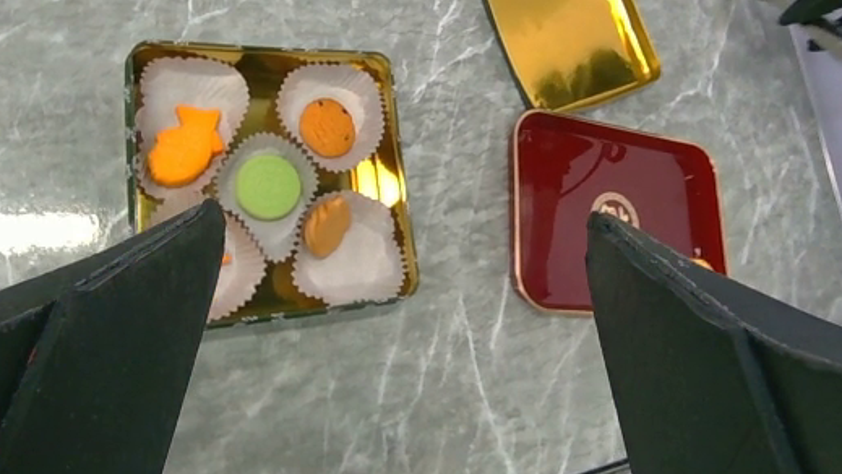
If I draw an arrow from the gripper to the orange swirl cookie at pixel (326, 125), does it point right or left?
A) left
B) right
A) left

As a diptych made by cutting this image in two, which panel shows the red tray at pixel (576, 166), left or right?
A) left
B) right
B) right

